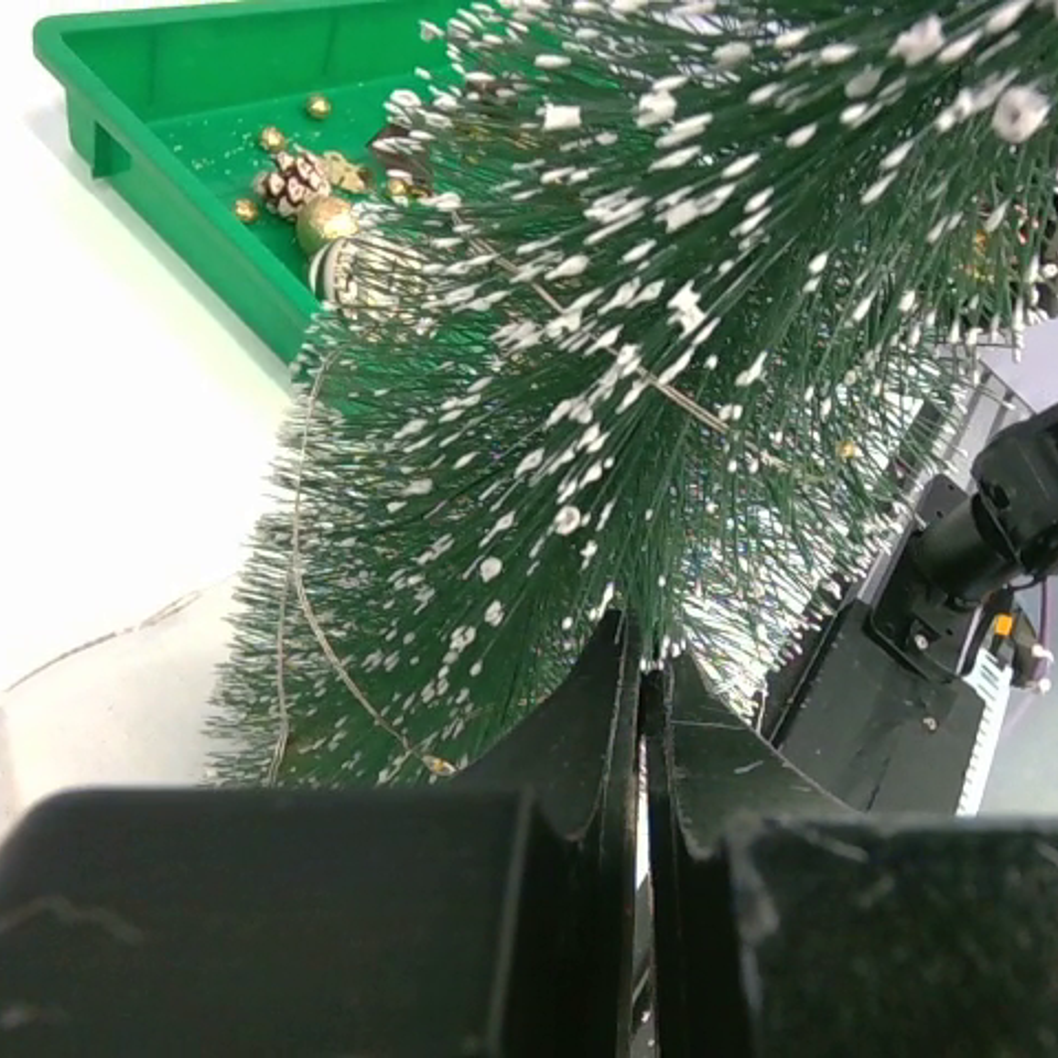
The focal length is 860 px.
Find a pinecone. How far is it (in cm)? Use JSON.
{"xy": [298, 177], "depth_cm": 46.9}
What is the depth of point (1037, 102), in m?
0.095
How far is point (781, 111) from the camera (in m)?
0.101
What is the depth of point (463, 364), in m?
0.141
